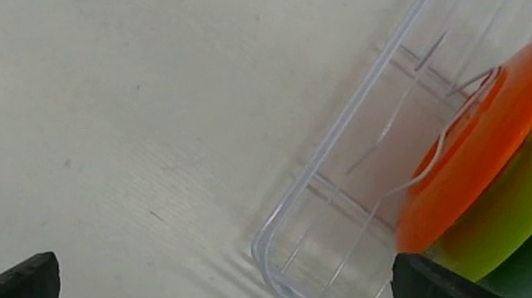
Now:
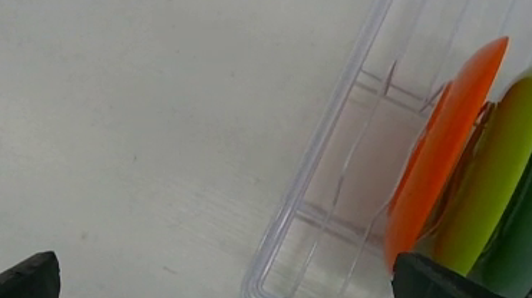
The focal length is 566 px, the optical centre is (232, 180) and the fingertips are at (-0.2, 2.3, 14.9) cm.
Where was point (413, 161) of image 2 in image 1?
[458, 144]
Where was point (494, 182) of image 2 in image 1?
out of view
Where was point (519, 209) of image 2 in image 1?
out of view
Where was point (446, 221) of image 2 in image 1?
[475, 213]
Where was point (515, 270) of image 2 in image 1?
out of view
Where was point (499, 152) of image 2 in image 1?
out of view
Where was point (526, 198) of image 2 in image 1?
out of view
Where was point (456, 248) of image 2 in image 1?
[484, 243]
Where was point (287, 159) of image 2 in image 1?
[304, 122]
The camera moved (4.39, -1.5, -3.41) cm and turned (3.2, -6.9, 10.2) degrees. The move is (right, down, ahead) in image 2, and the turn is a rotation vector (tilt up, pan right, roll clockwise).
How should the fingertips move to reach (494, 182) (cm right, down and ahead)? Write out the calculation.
In image 1: out of view, so can't triangulate
Depth by eye ≈ 26.7 cm
Right of the camera = (x − centre x) × depth / focal length = (494 − 232) × 26.7 / 566 = 12.4 cm
Down from the camera = (y − centre y) × depth / focal length = (182 − 180) × 26.7 / 566 = 0.1 cm
From the fingertips = (right, down, depth) − fingertips = (12.4, 0.1, 26.7) − (-0.2, 2.3, 14.9) = (12.6, -2.2, 11.8) cm
Between the fingers? no
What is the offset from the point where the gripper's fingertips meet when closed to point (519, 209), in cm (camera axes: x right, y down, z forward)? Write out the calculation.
In image 1: out of view, so can't triangulate
Depth by eye ≈ 27.9 cm
Right of the camera ≈ 14.3 cm
Down from the camera ≈ 1.5 cm
From the fingertips = (right, down, depth) − fingertips = (14.3, 1.5, 27.9) − (-0.2, 2.3, 14.9) = (14.5, -0.8, 13.0) cm
Between the fingers? no
